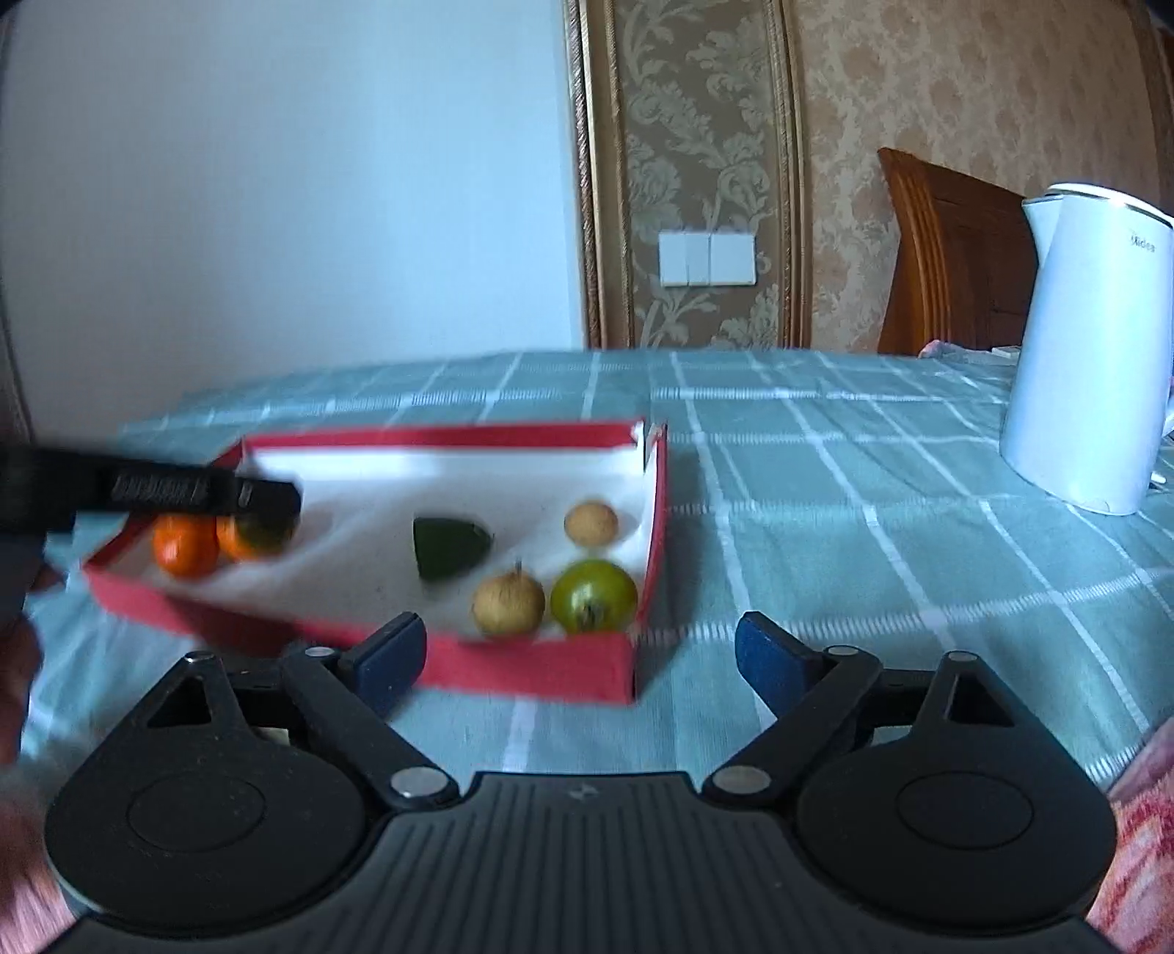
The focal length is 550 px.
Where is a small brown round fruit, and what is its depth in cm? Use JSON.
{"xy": [593, 525], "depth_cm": 26.2}
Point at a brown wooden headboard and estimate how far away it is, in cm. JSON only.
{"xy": [963, 279], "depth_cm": 85.0}
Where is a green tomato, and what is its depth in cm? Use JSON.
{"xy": [593, 597], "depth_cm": 19.8}
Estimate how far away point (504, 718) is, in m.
0.183
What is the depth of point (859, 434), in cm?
39.0
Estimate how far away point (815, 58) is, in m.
0.727
